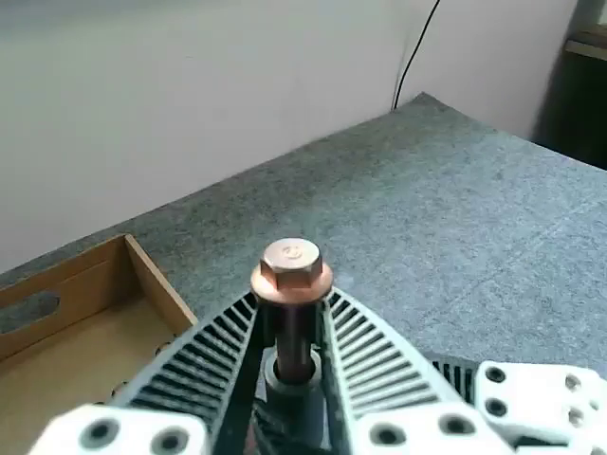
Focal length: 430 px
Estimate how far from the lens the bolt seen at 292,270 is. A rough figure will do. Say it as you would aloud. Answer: one hundred thirteen millimetres
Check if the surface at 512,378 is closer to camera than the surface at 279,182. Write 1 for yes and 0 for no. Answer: 1
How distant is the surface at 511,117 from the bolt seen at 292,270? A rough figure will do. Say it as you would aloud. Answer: nine hundred eighty-three millimetres
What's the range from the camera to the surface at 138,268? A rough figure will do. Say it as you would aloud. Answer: three hundred forty-seven millimetres
